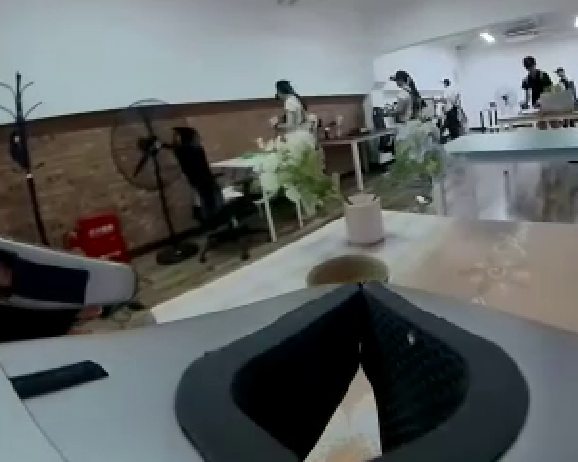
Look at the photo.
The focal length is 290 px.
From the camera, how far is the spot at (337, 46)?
3.58 meters
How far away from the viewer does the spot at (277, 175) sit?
0.57 meters
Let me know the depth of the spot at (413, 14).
3.11 meters
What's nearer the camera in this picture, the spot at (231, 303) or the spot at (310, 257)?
the spot at (231, 303)
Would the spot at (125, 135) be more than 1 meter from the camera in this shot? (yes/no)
yes
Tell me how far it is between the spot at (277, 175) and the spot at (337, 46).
3.98 meters
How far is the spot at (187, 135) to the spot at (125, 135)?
0.84 meters
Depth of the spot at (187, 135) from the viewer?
2.16 meters
